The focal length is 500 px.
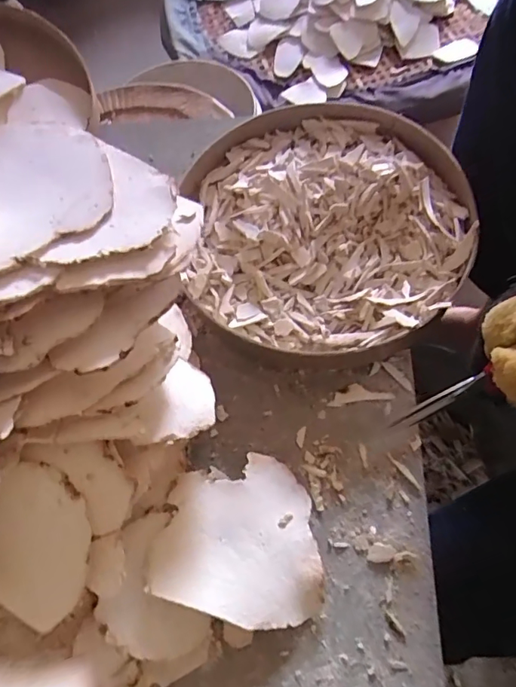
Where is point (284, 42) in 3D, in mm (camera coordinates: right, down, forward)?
(53, -595, 975)

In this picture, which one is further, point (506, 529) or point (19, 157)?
point (506, 529)

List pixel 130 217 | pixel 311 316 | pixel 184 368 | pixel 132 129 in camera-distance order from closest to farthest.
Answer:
pixel 130 217
pixel 184 368
pixel 311 316
pixel 132 129

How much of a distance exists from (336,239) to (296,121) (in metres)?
0.16

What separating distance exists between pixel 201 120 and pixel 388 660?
59.9 centimetres

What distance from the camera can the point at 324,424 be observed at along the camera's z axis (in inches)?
18.08

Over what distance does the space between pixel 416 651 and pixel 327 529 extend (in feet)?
0.36

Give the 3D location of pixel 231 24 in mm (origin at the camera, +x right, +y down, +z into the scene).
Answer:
(-55, -654, 1012)

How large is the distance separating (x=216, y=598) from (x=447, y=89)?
91.8cm

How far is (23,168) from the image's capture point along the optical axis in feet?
1.26

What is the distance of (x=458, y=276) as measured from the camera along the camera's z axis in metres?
0.48

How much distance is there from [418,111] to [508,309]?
679 millimetres

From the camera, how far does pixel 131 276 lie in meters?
0.34

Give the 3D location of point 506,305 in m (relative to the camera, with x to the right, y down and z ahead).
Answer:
(0.183, -0.028, 0.366)

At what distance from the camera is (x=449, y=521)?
532 mm

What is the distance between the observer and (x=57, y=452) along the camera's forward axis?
1.179 ft

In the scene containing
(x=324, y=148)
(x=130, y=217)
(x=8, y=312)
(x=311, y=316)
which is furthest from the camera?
(x=324, y=148)

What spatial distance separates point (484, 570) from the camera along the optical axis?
0.51 m

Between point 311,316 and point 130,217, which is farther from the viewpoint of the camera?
point 311,316

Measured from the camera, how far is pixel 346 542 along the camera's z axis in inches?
16.39

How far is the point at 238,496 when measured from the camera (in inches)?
16.27

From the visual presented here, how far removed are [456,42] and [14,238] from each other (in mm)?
949

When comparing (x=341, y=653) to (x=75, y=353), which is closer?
(x=75, y=353)
